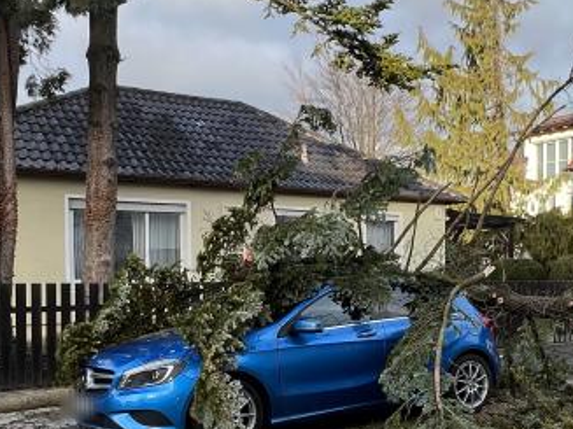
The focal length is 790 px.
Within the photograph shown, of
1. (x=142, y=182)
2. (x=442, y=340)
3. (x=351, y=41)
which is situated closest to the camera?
(x=442, y=340)

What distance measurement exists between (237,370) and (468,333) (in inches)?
94.4

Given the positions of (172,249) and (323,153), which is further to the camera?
(323,153)

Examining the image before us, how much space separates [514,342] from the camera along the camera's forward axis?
789 centimetres

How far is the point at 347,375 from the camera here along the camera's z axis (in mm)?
7062

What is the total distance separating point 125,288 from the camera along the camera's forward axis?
754 centimetres

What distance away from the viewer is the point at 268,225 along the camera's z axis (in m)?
7.47

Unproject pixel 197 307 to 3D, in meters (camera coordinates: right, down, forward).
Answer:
(-0.73, 0.78, 6.61)

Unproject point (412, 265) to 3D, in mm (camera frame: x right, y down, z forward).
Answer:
(1366, 556, 8449)

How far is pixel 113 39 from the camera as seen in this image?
11653mm

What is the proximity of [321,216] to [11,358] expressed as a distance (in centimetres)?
486

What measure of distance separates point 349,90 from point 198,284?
84.2ft

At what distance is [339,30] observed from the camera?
10.8 m

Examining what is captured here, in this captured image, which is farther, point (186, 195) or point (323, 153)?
point (323, 153)

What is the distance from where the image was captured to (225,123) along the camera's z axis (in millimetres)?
18856

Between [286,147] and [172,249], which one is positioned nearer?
[286,147]

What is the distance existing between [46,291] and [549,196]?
67.6 feet

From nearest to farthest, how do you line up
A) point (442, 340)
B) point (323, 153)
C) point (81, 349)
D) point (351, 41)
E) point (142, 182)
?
point (442, 340) < point (81, 349) < point (351, 41) < point (142, 182) < point (323, 153)

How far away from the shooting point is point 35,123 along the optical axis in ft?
53.0

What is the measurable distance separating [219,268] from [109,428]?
6.00ft

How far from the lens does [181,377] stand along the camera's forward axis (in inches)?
250

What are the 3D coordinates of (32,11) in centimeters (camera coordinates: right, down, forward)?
(-284, -226, 947)

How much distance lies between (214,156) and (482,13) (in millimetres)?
13799
